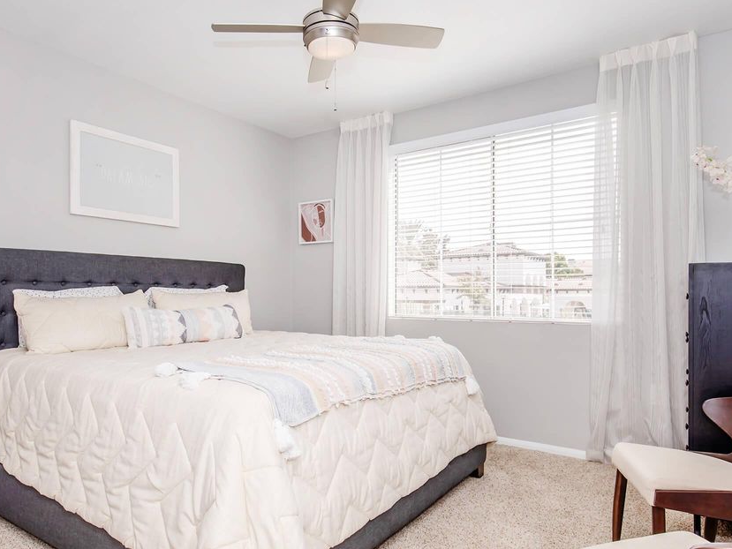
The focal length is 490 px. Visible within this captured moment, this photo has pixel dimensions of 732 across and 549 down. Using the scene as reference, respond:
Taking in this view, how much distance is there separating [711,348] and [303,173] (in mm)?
3660

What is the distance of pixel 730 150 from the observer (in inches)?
114

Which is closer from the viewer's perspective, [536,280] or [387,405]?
[387,405]

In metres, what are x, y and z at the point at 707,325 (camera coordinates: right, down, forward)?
(1.53, 0.23, 2.19)

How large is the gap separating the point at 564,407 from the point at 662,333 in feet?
2.65

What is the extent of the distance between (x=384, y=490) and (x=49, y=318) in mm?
1955

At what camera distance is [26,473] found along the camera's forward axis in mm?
2101

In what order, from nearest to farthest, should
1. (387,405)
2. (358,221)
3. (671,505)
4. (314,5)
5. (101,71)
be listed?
(671,505) < (387,405) < (314,5) < (101,71) < (358,221)

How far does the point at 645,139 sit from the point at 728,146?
43 centimetres

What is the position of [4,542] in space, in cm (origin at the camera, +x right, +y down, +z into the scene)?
(-158, 118, 210)

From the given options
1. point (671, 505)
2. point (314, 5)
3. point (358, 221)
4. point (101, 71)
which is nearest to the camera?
point (671, 505)

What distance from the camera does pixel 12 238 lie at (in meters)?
2.91

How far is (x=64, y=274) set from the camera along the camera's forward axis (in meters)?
3.03

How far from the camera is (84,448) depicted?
1.86m

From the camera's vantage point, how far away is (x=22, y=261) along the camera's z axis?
112 inches

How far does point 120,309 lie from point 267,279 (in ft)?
5.98

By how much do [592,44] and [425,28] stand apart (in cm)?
150

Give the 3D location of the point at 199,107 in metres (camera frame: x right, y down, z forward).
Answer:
(-1.34, -1.34, 4.04)

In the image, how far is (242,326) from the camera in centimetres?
339

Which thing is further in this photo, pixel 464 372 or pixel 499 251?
pixel 499 251

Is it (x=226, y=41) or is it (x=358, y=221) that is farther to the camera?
(x=358, y=221)

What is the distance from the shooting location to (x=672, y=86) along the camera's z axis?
302 cm

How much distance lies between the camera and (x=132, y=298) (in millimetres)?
3042
